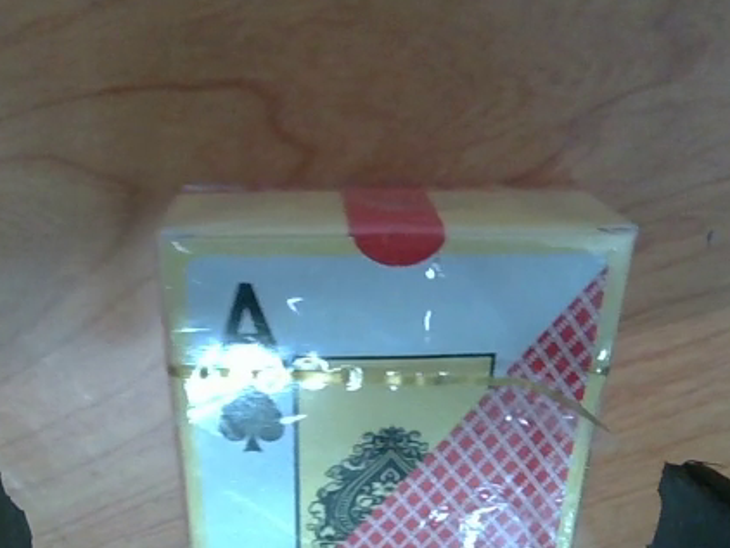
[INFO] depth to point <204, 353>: 93 millimeters.
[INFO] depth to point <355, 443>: 101 millimeters.
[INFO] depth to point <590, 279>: 93 millimeters.
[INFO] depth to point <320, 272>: 89 millimeters.
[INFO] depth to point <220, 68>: 99 millimeters.
